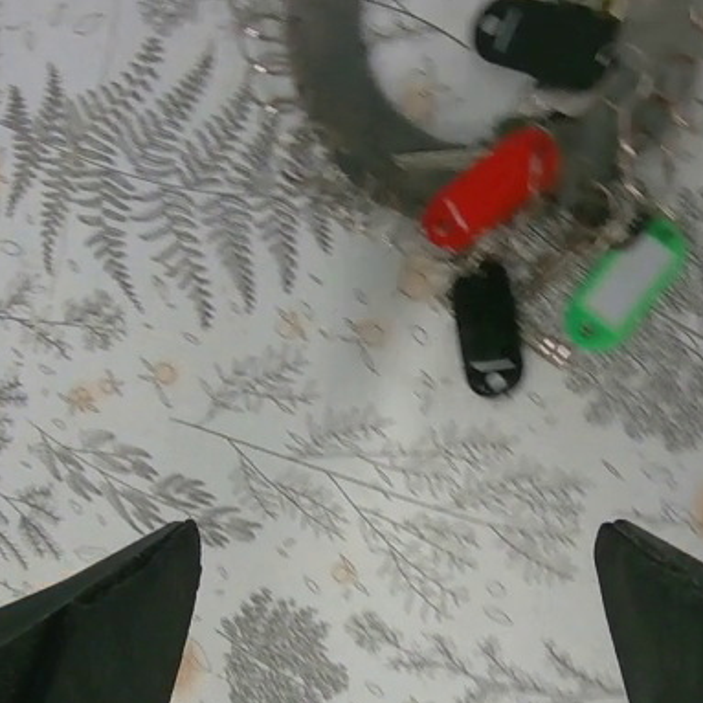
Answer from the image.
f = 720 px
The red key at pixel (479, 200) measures 2 cm across.
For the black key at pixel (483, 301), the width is 2 cm.
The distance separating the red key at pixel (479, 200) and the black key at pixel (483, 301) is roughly 3 cm.
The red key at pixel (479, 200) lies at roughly 23 cm from the camera.
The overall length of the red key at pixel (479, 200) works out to 5 cm.
